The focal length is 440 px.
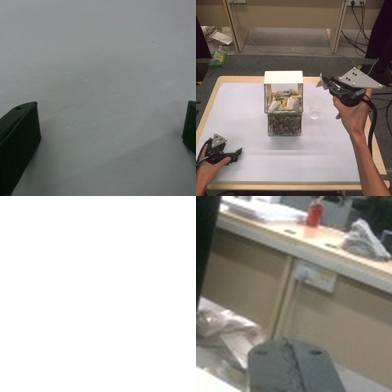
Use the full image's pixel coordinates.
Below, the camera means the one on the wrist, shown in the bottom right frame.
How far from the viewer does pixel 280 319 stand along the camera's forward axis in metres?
1.768

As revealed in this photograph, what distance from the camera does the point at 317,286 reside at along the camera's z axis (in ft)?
5.482

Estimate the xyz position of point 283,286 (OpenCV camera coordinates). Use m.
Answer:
(-0.048, -0.024, 1.734)

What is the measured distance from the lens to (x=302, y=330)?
1742mm

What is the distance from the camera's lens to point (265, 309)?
1.804 meters

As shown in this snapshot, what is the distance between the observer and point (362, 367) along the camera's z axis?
1.639 m

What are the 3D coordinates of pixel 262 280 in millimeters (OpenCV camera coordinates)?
(-130, -50, 1790)

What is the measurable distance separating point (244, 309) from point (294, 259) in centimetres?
32.6

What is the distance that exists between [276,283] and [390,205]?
3372 millimetres

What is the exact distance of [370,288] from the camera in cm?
157.8

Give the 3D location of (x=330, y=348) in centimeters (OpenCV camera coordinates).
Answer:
(13.9, 21.5, 169.4)

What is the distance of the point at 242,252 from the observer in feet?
5.962

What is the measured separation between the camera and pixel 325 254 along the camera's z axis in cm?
162.7

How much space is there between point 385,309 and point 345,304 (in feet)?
0.489

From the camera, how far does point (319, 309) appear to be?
169.0 centimetres
